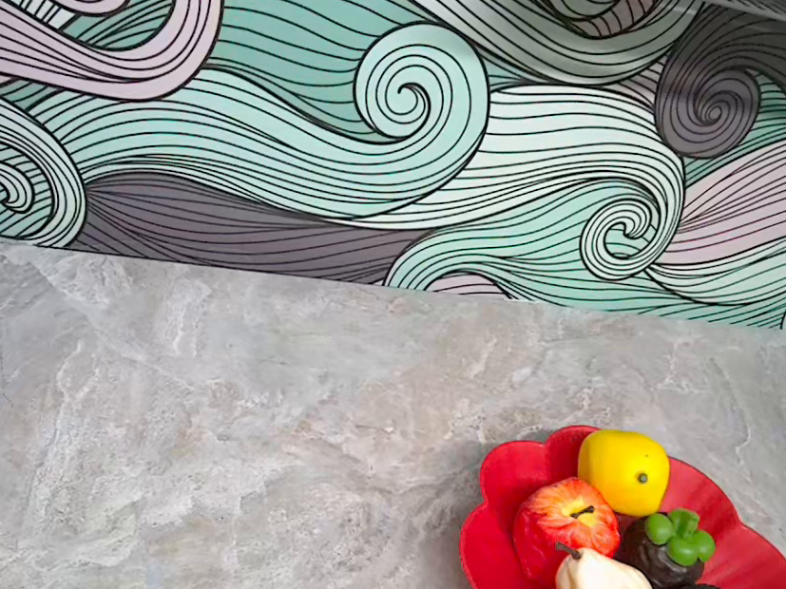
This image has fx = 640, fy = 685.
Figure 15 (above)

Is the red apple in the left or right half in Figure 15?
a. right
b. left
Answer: a.
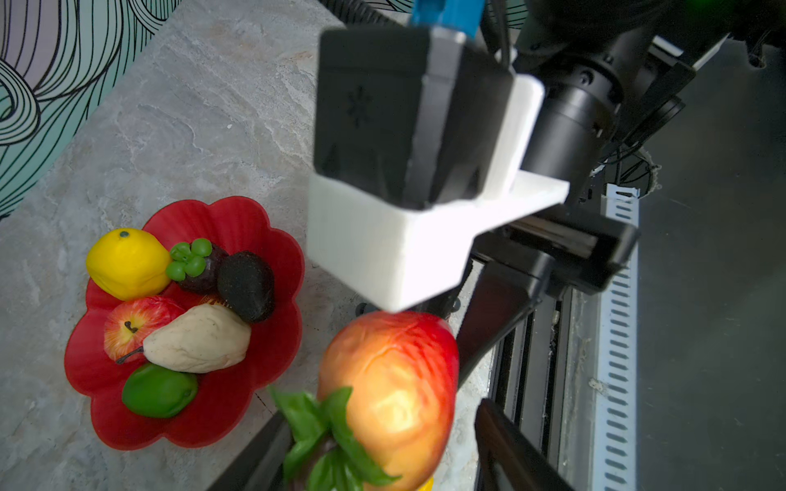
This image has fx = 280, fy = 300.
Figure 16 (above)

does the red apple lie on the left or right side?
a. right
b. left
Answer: b.
